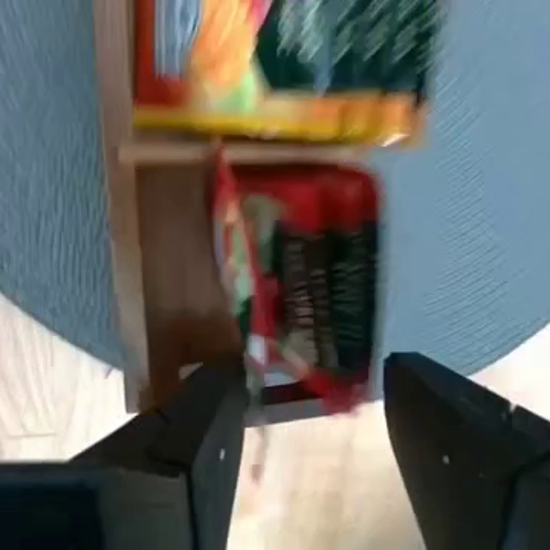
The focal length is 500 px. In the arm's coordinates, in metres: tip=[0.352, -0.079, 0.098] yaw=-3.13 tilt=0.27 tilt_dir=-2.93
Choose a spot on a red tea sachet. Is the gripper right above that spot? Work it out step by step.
Red tea sachet: at (301, 283)
Going straight down, the gripper lands at: (277, 317)
Gap right in the image ≈ 0.006 m
Gap up in the image ≈ 0.010 m
Image right, in the arm's axes = (cos(yaw), sin(yaw)) = (cos(-3.13), sin(-3.13)) = (-1.000, -0.012)
Image up, in the arm's axes = (-sin(yaw), cos(yaw)) = (0.012, -1.000)
Move = gap right × image right + gap up × image up = 0.006 × (-1.000, -0.012) + 0.010 × (0.012, -1.000) = (-0.006, -0.010) m
Target = tip + move = (0.352, -0.079) + (-0.006, -0.010) = (0.346, -0.089) m
Length of the move = √((-0.006)² + (-0.010)²) = 0.012 m
Lined up (within 0.02 m)? 0.012 < 0.02, so yes
